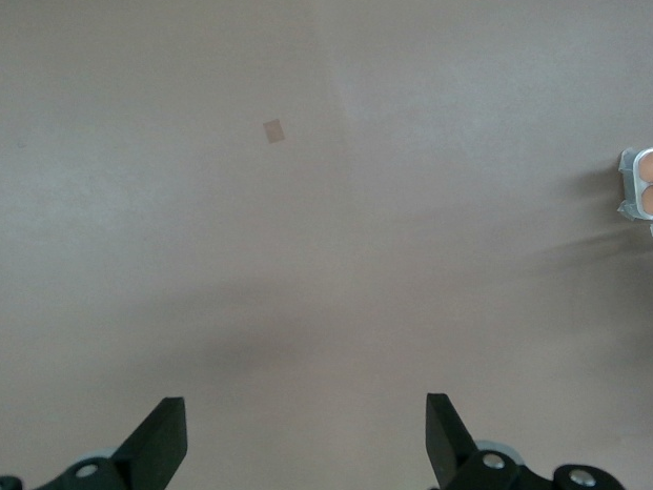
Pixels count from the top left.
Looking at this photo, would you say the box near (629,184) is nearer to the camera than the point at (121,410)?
Yes
